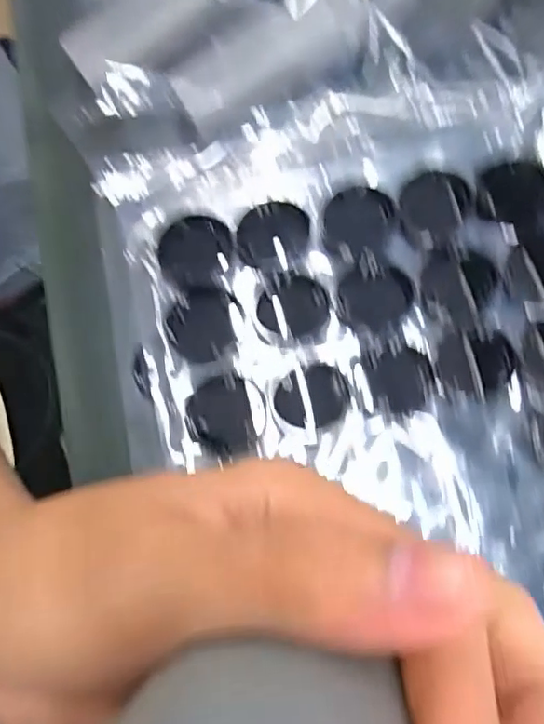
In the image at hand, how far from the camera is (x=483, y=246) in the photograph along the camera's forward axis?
23.1 centimetres

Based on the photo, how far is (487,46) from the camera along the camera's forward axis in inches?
9.66

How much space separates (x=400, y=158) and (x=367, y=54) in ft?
0.145

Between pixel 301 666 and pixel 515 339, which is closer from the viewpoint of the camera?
pixel 301 666

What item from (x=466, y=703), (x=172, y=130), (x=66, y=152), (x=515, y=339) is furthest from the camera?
(x=66, y=152)

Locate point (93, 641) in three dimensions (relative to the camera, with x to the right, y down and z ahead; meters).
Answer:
(-0.030, 0.048, 0.099)

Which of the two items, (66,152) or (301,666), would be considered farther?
(66,152)

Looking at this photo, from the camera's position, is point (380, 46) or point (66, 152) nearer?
point (380, 46)

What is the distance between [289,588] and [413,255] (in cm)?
16.8

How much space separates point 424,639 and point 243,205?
0.616 feet

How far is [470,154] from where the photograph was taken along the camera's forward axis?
24.0cm

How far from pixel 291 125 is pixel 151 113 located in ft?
0.196

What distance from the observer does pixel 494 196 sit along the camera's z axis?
23.6 centimetres

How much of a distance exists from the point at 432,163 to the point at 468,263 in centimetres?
4.4

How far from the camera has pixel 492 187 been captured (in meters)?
0.237

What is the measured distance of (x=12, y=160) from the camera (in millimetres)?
581

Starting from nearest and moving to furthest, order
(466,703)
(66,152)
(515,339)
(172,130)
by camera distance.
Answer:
(466,703) < (515,339) < (172,130) < (66,152)

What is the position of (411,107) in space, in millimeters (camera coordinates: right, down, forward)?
(63, -115, 263)

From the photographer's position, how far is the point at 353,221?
233 millimetres

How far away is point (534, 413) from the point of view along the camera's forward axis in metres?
0.217

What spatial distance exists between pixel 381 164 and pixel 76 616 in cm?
20.1

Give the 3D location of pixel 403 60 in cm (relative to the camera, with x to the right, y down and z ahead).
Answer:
(5.5, -12.5, 24.1)

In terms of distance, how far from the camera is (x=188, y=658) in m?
0.094
